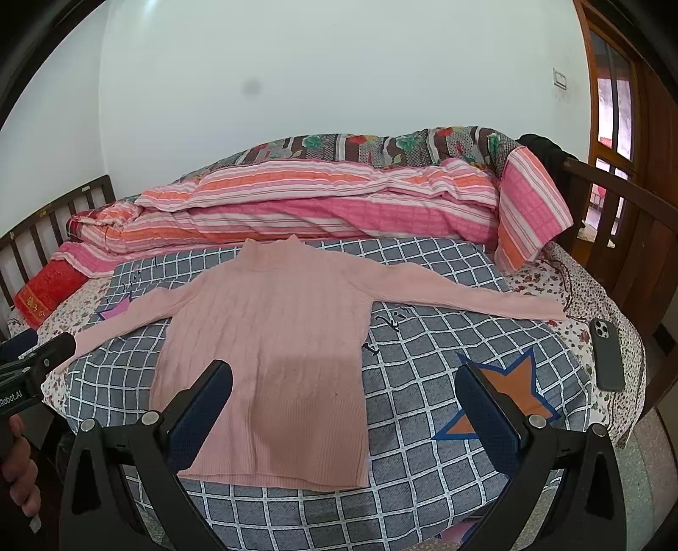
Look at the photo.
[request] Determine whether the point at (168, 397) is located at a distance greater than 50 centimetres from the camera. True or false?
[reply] False.
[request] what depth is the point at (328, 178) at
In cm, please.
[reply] About 61.7 centimetres.
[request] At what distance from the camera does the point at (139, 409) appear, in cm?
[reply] About 27.8 centimetres.
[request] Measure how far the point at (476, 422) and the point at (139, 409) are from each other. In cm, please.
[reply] About 43.7 centimetres.
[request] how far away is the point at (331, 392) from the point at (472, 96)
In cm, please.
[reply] About 97.6 centimetres.
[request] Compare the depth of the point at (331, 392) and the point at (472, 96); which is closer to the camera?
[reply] The point at (331, 392).
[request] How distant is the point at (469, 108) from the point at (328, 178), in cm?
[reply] About 58.7 centimetres.
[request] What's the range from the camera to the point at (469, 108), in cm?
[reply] About 66.5 centimetres.
